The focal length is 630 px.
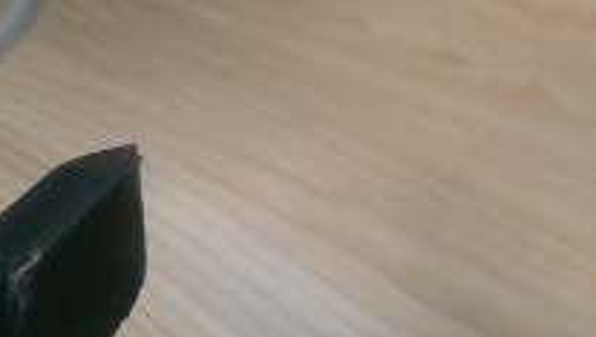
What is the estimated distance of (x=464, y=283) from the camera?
0.614 ft

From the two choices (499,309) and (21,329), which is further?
(499,309)

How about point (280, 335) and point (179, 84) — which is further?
point (179, 84)

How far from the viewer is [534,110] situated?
24.2 centimetres

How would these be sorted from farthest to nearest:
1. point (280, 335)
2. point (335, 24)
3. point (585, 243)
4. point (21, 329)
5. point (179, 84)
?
point (335, 24) > point (179, 84) > point (585, 243) > point (280, 335) > point (21, 329)

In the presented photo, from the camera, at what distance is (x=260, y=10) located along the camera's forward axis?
0.292 m

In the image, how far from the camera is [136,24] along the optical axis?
28.3 cm

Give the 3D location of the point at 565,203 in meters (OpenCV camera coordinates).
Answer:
(0.091, 0.012, 0.208)

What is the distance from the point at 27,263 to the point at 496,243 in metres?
0.161

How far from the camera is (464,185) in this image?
0.214 meters

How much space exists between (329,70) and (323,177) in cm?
6.1

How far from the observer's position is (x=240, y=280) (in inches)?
7.41

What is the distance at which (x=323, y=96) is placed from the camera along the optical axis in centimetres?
24.7

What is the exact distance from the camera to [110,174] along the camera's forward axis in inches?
3.36

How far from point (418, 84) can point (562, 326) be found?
11.3 cm

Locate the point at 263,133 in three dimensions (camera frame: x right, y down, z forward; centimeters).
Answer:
(-1.2, -1.3, 23.2)

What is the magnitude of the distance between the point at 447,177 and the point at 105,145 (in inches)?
4.84

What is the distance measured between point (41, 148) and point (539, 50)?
0.679 feet

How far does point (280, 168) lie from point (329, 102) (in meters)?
0.040

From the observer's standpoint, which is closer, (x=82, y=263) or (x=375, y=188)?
(x=82, y=263)

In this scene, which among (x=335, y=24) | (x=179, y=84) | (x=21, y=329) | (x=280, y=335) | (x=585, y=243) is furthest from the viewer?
(x=335, y=24)

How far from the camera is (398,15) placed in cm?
28.8

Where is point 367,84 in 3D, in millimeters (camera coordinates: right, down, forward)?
(28, -34, 252)
